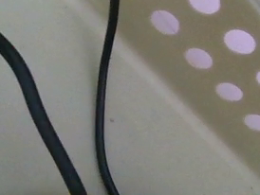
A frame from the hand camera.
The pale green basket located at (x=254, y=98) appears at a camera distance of 0.111 meters.
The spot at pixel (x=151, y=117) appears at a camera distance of 0.115 meters.
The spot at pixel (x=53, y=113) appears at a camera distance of 0.099 meters.
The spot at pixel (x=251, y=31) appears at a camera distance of 0.093 meters.
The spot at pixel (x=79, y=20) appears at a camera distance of 0.107 meters.
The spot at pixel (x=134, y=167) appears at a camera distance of 0.109 meters.
